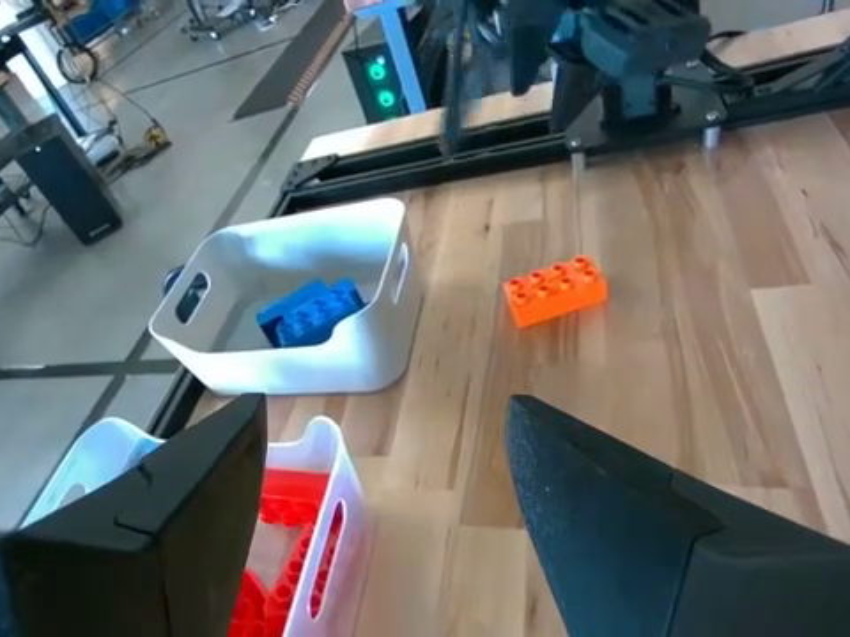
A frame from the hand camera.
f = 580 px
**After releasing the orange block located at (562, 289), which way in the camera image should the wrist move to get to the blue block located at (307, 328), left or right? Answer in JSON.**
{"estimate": "left"}

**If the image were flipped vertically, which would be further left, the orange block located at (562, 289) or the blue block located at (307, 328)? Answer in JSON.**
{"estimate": "the blue block"}

